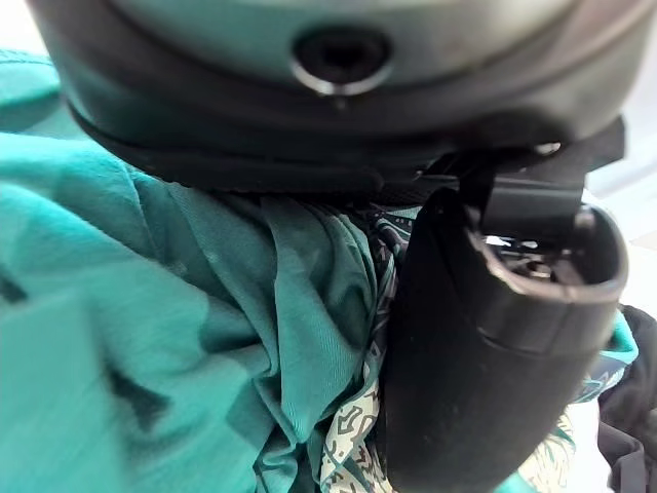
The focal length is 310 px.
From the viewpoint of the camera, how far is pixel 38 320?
64 mm

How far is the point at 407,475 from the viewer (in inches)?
3.00

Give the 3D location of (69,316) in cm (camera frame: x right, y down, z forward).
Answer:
(-6.0, 1.2, 6.7)

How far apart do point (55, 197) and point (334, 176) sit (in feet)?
0.215

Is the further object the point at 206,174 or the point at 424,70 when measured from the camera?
the point at 206,174

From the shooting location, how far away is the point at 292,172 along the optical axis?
0.215 ft

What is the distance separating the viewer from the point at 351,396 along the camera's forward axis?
7.8cm

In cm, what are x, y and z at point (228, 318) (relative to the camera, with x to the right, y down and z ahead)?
(-2.8, 1.3, 7.4)

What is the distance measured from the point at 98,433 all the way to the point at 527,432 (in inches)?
3.60

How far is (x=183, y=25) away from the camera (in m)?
0.039

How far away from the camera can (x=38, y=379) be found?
0.064 meters

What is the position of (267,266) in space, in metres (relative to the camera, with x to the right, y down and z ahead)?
(-0.019, 0.001, 0.077)

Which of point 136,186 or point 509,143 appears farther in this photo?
point 136,186

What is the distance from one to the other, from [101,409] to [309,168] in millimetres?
72

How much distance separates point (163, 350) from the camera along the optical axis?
2.83 inches

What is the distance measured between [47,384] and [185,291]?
0.033 m

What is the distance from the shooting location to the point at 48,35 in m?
0.043

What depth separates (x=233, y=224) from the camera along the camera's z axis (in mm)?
78

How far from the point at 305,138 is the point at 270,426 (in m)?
0.070

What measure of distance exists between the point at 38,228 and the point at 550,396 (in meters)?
0.107

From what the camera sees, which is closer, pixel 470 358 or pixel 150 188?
pixel 470 358
